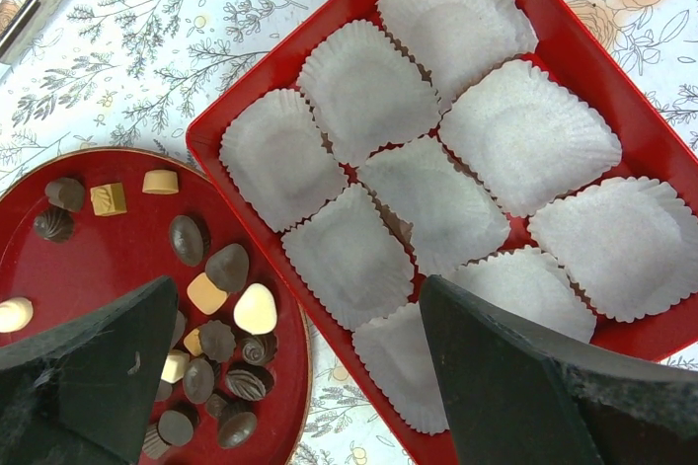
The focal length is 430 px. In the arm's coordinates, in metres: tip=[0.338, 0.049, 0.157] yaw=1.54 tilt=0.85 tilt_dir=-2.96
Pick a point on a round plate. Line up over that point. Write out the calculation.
Round plate: pixel (73, 274)
Spot straight below the gripper: (349, 250)
Gap right in the picture ~ -0.228 m
Gap up in the picture ~ -0.024 m
Picture right, in the arm's axes = (cos(yaw), sin(yaw)) = (cos(1.54), sin(1.54)) = (0.031, 1.000)
Picture up, in the arm's axes = (-sin(yaw), cos(yaw)) = (-1.000, 0.031)
Move = gap right * picture right + gap up * picture up = -0.228 * (0.031, 1.000) + (-0.024) * (-1.000, 0.031) = (0.017, -0.229) m
Target = tip + move = (0.338, 0.049) + (0.017, -0.229) = (0.355, -0.180) m
Distance to move = sqrt(0.017**2 + (-0.229)**2) = 0.230 m
Lined up before the move (within 0.02 m)? 0.230 >= 0.02, so no
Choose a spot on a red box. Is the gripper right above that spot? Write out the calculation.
Red box: pixel (658, 158)
Spot straight below the gripper: (349, 250)
Gap right in the picture ~ 0.165 m
Gap up in the picture ~ 0.052 m
Picture right, in the arm's axes = (cos(yaw), sin(yaw)) = (cos(1.54), sin(1.54)) = (0.031, 1.000)
Picture up, in the arm's axes = (-sin(yaw), cos(yaw)) = (-1.000, 0.031)
Move = gap right * picture right + gap up * picture up = 0.165 * (0.031, 1.000) + 0.052 * (-1.000, 0.031) = (-0.047, 0.167) m
Target = tip + move = (0.338, 0.049) + (-0.047, 0.167) = (0.291, 0.216) m
Distance to move = sqrt((-0.047)**2 + 0.167**2) = 0.173 m
Lined up (within 0.02 m)? 0.173 >= 0.02, so no
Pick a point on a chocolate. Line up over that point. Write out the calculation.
Chocolate: pixel (227, 265)
Spot straight below the gripper: (349, 250)
Gap right in the picture ~ -0.084 m
Gap up in the picture ~ -0.011 m
Picture right, in the arm's axes = (cos(yaw), sin(yaw)) = (cos(1.54), sin(1.54)) = (0.031, 1.000)
Picture up, in the arm's axes = (-sin(yaw), cos(yaw)) = (-1.000, 0.031)
Move = gap right * picture right + gap up * picture up = -0.084 * (0.031, 1.000) + (-0.011) * (-1.000, 0.031) = (0.008, -0.084) m
Target = tip + move = (0.338, 0.049) + (0.008, -0.084) = (0.346, -0.035) m
Distance to move = sqrt(0.008**2 + (-0.084)**2) = 0.084 m
Lined up before the move (within 0.02 m)? 0.084 >= 0.02, so no
